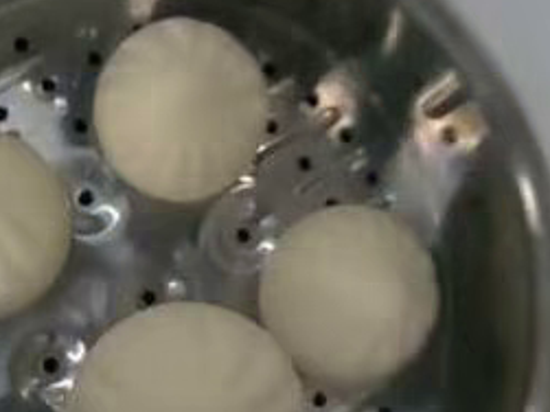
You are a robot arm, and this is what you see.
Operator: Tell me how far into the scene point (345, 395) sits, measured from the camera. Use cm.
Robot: 31.1 cm
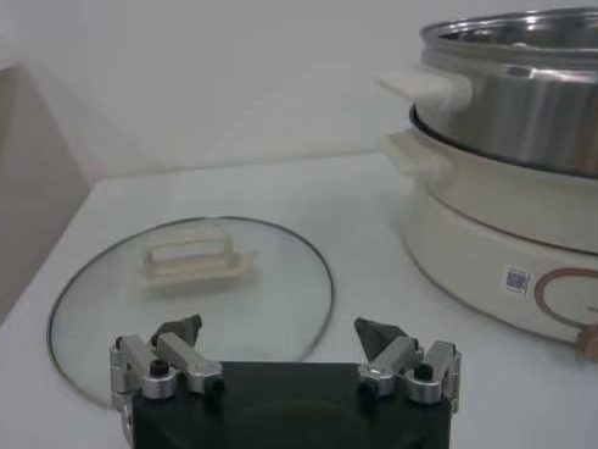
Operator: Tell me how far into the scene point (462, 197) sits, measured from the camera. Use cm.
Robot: 33.3 cm
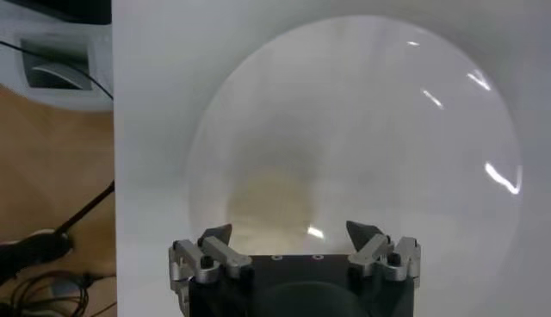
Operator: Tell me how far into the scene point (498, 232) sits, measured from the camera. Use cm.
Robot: 27.4 cm
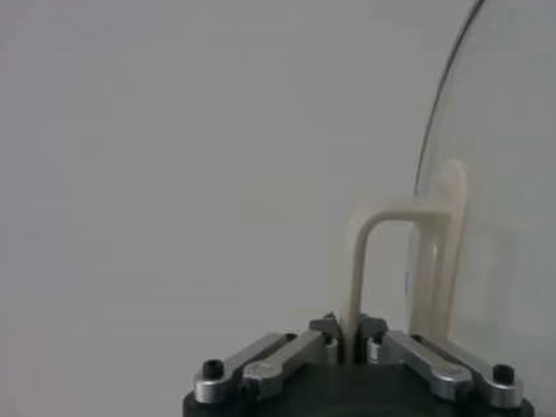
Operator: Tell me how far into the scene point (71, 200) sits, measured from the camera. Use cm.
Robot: 62.5 cm
